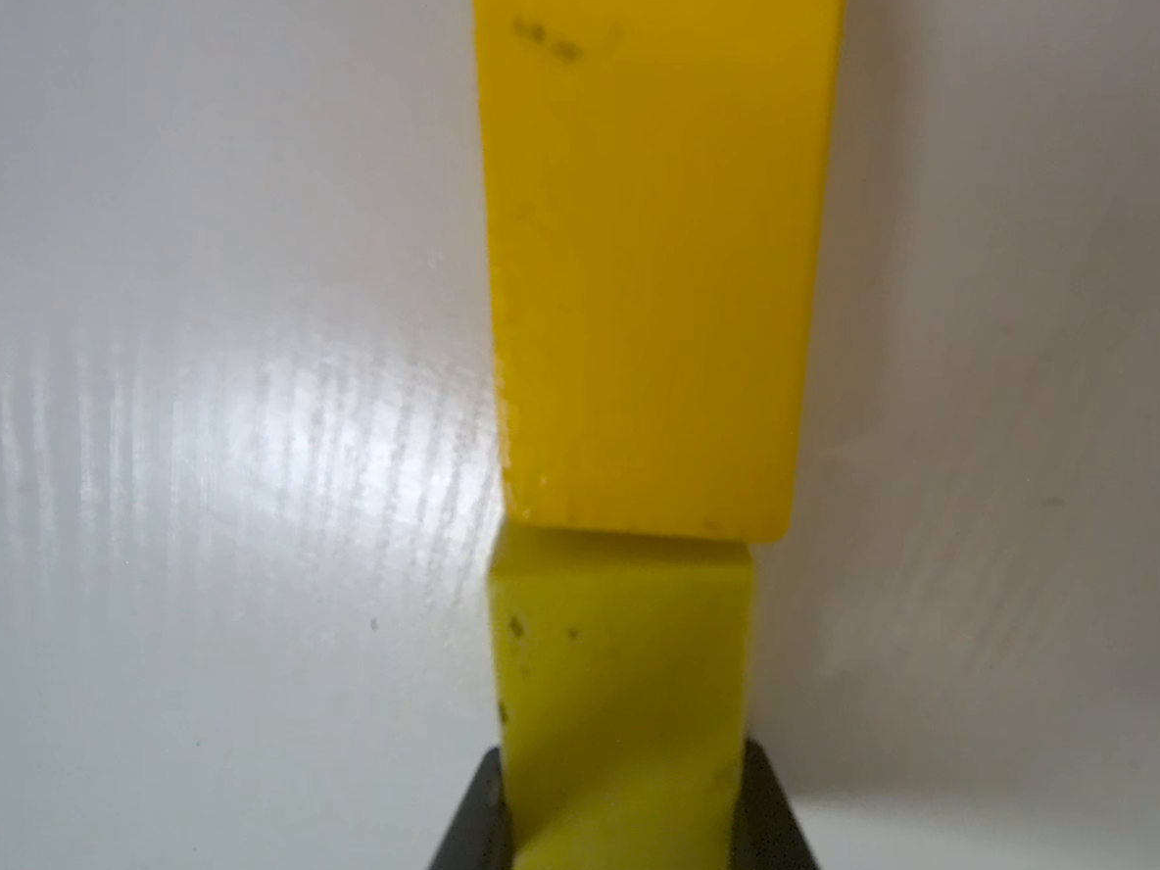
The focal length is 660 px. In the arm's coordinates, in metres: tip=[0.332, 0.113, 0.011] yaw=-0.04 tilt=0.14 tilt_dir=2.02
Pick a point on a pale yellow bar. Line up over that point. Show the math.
Pale yellow bar: at (626, 652)
Where the gripper would land: (615, 791)
Offset right in the picture ≈ 0.002 m
Offset up in the picture ≈ 0.033 m
Picture right, in the arm's axes = (cos(yaw), sin(yaw)) = (cos(-0.04), sin(-0.04)) = (0.999, -0.040)
Picture up, in the arm's axes = (-sin(yaw), cos(yaw)) = (0.040, 0.999)
Move = offset right · picture right + offset up · picture up = 0.002 · (0.999, -0.040) + 0.033 · (0.040, 0.999) = (0.003, 0.033) m
Target = tip + move = (0.332, 0.113) + (0.003, 0.033) = (0.335, 0.146) m
Distance to move = √(0.003² + 0.033²) = 0.033 m
Lined up to begin with (within 0.02 m)? 0.033 ≥ 0.02, so no
